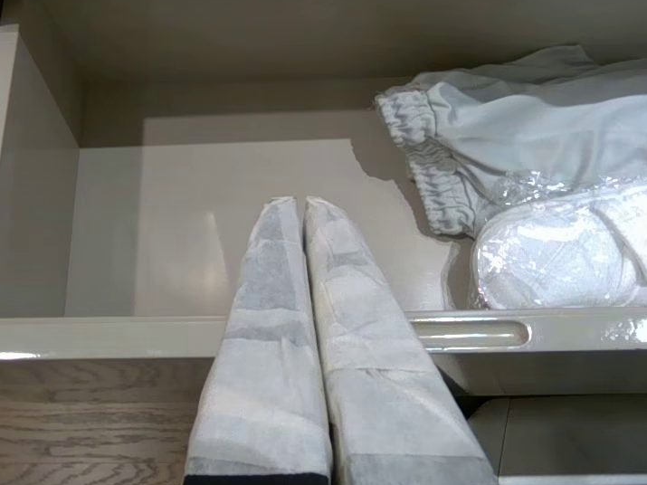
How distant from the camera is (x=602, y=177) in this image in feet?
1.772

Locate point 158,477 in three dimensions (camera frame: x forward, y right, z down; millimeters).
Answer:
(816, -237, 337)

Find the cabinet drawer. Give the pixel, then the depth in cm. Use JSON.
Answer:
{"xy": [29, 337], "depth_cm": 29.7}

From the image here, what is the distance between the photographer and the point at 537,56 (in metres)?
0.568

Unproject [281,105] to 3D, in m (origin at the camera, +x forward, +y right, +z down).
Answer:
(0.581, -0.043, -0.135)

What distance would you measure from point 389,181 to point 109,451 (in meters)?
0.580

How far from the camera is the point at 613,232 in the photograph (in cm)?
50.1

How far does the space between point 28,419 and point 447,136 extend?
0.722m

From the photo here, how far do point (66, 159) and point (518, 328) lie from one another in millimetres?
403

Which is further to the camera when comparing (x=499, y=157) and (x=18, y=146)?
(x=499, y=157)

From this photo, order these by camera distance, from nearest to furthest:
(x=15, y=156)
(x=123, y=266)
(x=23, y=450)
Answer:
(x=15, y=156) → (x=123, y=266) → (x=23, y=450)

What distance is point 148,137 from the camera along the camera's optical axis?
55.8 cm

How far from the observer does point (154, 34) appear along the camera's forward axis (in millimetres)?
495

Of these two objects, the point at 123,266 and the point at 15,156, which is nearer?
the point at 15,156

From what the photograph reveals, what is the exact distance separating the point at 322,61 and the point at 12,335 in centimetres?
38.2

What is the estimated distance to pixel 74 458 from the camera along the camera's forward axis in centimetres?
81.5

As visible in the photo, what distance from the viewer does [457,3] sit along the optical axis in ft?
1.597

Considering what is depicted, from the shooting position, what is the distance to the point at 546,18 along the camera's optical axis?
0.521 meters
